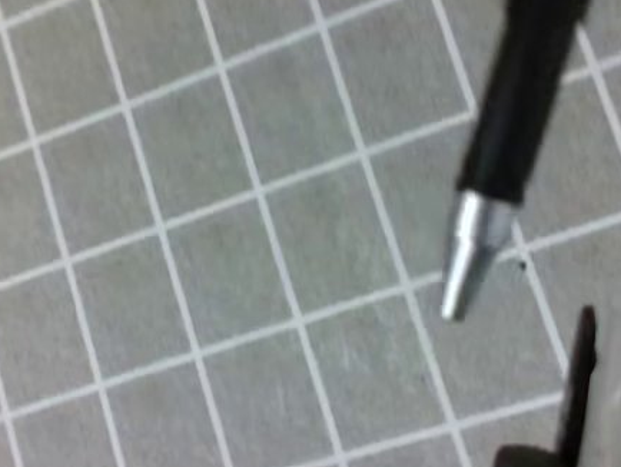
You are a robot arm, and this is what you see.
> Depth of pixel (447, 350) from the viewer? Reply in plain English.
The camera is 11.2 inches from pixel (447, 350).
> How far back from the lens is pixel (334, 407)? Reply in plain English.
11.5 inches.
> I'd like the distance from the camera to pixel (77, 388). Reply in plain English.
It's 12.3 inches away.
